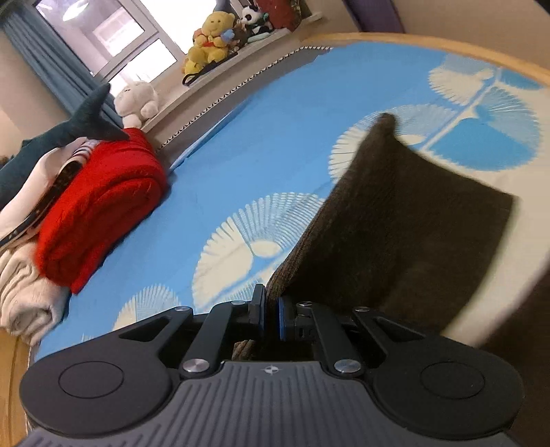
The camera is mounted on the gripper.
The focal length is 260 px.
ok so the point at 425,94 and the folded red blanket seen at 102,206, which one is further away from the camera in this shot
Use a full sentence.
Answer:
Of the point at 425,94 and the folded red blanket seen at 102,206, the more distant from the viewpoint is the folded red blanket seen at 102,206.
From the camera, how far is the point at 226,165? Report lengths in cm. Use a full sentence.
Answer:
From the lens, the point at 226,165 is about 63.2 cm away.
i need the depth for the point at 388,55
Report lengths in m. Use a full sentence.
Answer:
The z-distance from the camera to the point at 388,55 is 0.554 m.
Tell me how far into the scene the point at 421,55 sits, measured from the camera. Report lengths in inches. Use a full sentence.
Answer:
The range from the camera to the point at 421,55 is 18.7 in.
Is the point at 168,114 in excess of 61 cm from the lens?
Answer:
yes
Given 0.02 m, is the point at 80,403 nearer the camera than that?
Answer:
no
